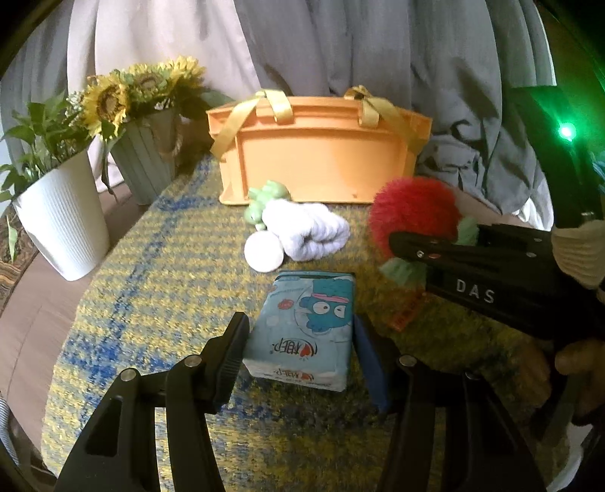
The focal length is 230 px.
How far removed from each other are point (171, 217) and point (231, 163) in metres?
0.124

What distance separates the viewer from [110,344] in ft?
0.494

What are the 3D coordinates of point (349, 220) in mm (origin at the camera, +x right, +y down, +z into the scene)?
(64, -46, 291)

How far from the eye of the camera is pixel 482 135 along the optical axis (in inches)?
13.60

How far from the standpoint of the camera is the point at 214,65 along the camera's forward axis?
1.090 ft

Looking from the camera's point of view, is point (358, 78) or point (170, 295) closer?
point (170, 295)

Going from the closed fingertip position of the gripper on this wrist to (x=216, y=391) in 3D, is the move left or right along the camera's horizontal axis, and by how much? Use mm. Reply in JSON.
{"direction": "left", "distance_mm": 27}

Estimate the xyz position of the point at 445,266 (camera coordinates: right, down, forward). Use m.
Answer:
(0.068, 0.004, 0.094)

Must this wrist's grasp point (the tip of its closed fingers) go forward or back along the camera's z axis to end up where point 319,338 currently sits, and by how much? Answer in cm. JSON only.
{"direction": "back", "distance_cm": 2.5}

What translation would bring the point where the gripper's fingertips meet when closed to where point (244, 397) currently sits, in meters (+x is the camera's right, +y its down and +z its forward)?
(-0.037, 0.061, 0.004)

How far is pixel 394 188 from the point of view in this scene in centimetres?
16.0

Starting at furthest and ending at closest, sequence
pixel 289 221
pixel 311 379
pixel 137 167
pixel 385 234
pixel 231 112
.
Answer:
1. pixel 137 167
2. pixel 231 112
3. pixel 289 221
4. pixel 385 234
5. pixel 311 379

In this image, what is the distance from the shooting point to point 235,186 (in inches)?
11.87

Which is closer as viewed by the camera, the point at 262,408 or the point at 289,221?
the point at 262,408

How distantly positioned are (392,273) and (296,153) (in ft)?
0.640

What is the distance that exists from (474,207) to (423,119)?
0.239 metres

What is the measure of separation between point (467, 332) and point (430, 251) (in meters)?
0.111

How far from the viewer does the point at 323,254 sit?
0.766 feet

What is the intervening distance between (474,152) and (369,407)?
1.811 feet

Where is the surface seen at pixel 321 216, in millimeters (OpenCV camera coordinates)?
(20, -37, 212)

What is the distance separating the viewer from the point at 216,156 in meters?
0.284

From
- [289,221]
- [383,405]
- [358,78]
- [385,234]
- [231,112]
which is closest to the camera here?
[383,405]

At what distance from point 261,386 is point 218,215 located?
0.232m

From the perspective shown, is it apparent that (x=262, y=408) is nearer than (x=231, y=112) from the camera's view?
Yes

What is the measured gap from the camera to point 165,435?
105mm

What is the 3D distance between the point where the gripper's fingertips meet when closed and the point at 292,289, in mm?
17

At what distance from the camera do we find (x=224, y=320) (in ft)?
0.596
